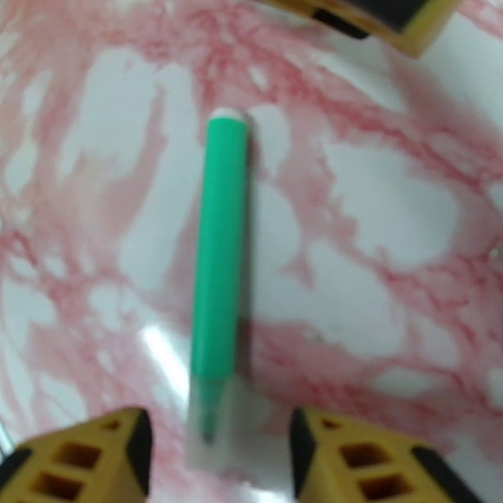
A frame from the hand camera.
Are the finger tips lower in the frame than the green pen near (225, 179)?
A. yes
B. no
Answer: A
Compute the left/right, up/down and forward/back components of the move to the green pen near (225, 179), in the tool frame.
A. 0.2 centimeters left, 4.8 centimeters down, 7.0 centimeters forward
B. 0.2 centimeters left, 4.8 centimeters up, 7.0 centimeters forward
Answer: B
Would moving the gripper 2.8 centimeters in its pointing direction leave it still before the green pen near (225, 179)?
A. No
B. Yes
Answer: B
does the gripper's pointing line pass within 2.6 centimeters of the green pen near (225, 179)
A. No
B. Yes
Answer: A
